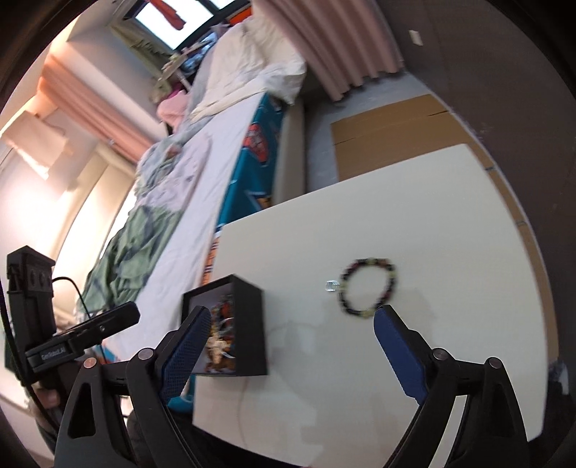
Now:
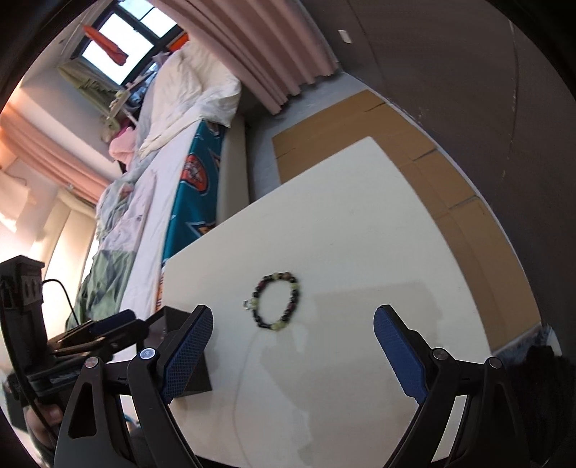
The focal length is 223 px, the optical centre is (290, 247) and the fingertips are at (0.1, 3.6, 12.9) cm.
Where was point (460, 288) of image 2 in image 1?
[534, 301]
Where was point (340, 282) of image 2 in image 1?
[438, 278]
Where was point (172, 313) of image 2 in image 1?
[237, 282]
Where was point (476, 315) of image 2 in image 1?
[541, 327]
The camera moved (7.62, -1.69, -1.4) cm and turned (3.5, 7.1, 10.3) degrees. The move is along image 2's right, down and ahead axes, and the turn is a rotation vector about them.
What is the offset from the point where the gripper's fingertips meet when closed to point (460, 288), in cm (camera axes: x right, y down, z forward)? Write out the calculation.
Same point in image 1: (534, 301)
Lens distortion: too large to triangulate
Depth ~ 14.2 cm
Right of the camera ~ 14.1 cm
Down from the camera ~ 3.4 cm
From the fingertips = (right, down, depth) - fingertips = (14.1, 3.4, 14.2) - (0.1, 3.6, 12.9) = (14.0, -0.2, 1.3) cm
Would the fingertips close on that exact spot? no
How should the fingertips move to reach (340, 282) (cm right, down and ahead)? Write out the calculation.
Same point in image 1: (438, 278)
Lens distortion: too large to triangulate
Depth ~ 20.9 cm
Right of the camera ~ 4.8 cm
Down from the camera ~ 3.4 cm
From the fingertips = (right, down, depth) - fingertips = (4.8, 3.4, 20.9) - (0.1, 3.6, 12.9) = (4.7, -0.2, 8.0) cm
Would the fingertips close on that exact spot? no
